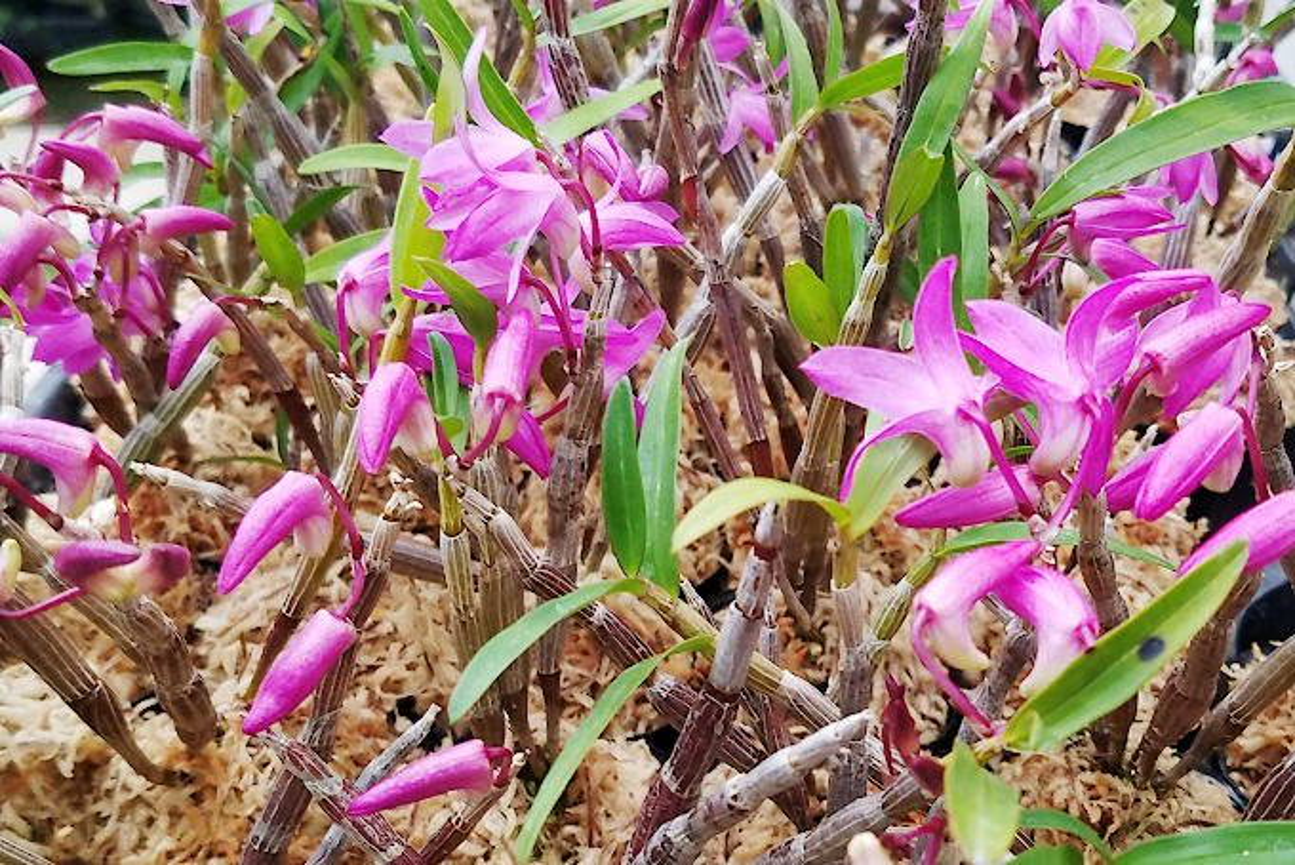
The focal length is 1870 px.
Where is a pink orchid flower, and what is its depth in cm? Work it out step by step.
Position in the image: (916, 385)
Edges: (892, 351), (974, 482)
Apparent size = √((974 - 892)² + (482 - 351)²) = 155 px
True size ≈ 3.1 cm
Depth = focal length · true size / apparent size = 1870 · 3.1 / 155 = 37.4 cm
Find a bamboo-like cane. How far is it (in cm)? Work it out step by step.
Position in the image: (717, 688)
Edges: (633, 852), (774, 505)
Apparent size = √((774 - 633)² + (852 - 505)²) = 375 px
True size ≈ 8.5 cm
Depth = focal length · true size / apparent size = 1870 · 8.5 / 375 = 42.4 cm
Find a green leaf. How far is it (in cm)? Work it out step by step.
Position in the image: (661, 467)
Edges: (659, 585), (667, 351)
Apparent size = √((667 - 659)² + (585 - 351)²) = 234 px
True size ≈ 5.4 cm
Depth = focal length · true size / apparent size = 1870 · 5.4 / 234 = 43.2 cm
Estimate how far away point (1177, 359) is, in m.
0.39
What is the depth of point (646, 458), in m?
0.43
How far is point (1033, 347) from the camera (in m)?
0.38
